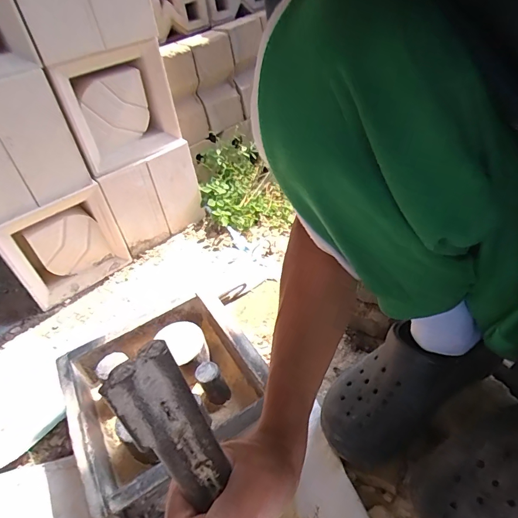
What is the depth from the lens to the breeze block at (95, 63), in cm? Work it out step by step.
Edge pixels: (101, 52), (135, 162)
Actual size across the line of sight ~ 22.3 cm
Apparent size = sqrt((135 - 101)**2 + (162 - 52)**2) = 115 px
Focal length ~ 380 px
Depth = focal length * actual size / apparent size = 380 * 22.3 / 115 = 73.7 cm
